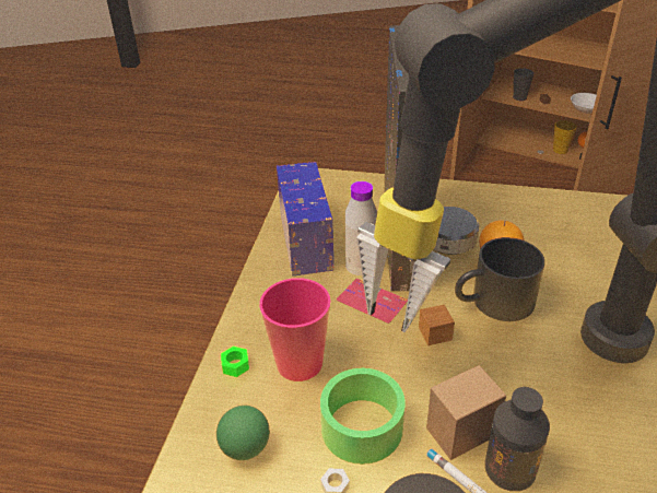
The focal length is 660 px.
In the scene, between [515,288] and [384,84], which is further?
[384,84]

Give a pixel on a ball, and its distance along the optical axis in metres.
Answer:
[243,432], 0.691 metres

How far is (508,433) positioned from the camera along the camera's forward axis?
0.64m

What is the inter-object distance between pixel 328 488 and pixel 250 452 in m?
0.09

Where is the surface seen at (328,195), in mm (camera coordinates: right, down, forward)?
(0, -87, 1114)

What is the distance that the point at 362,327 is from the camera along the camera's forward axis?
872 millimetres

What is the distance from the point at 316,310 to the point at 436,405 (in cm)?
18.9

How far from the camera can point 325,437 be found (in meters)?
0.73

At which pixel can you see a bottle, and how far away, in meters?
(354, 218), 0.892 meters

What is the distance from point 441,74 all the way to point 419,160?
0.09 m

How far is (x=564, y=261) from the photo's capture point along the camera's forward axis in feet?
3.16

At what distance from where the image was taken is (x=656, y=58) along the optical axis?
1.939ft

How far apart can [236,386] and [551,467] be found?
371 millimetres

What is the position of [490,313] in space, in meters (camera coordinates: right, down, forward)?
(0.218, 0.090, 0.874)

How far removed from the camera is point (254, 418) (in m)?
0.70

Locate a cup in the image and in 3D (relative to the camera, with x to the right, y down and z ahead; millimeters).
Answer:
(298,340), at (-33, 106, 747)

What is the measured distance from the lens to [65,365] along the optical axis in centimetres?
165.6

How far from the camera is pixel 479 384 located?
70.1 centimetres
